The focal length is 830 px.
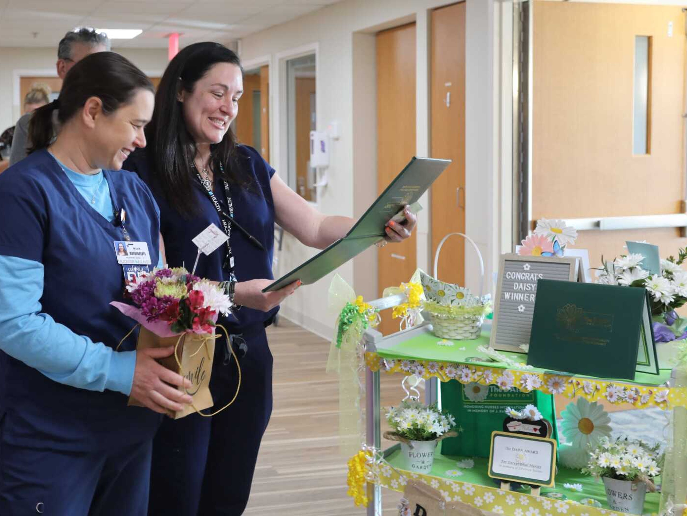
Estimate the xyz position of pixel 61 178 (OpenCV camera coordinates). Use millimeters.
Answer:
(-535, -150, 1558)

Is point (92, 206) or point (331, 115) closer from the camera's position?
point (92, 206)

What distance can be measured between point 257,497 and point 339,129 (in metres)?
3.48

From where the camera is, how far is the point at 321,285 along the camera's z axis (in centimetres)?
677

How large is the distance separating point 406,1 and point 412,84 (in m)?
0.54

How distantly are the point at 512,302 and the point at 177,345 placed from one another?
1003 millimetres

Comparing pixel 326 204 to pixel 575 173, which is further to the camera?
pixel 326 204

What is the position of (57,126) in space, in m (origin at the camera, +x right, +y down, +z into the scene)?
(-0.56, -0.26, 1.62)

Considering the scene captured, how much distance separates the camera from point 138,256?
1648 millimetres

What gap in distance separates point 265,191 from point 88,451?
0.89 m

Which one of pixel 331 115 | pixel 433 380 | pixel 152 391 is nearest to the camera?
pixel 152 391

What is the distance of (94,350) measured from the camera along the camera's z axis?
1528 mm

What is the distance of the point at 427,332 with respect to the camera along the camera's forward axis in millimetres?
2512

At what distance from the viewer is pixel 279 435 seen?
169 inches

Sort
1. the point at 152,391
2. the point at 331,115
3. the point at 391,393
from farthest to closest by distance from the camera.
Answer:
the point at 331,115
the point at 391,393
the point at 152,391

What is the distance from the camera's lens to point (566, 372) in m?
2.04

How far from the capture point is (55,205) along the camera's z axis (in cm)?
151

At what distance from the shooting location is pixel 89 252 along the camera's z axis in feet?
5.10

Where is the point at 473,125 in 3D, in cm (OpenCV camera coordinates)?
(71, -73, 458)

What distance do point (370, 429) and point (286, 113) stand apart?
17.6 feet

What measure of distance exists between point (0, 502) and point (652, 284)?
1592 millimetres

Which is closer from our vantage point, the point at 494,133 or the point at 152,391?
the point at 152,391

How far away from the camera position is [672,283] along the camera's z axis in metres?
2.14
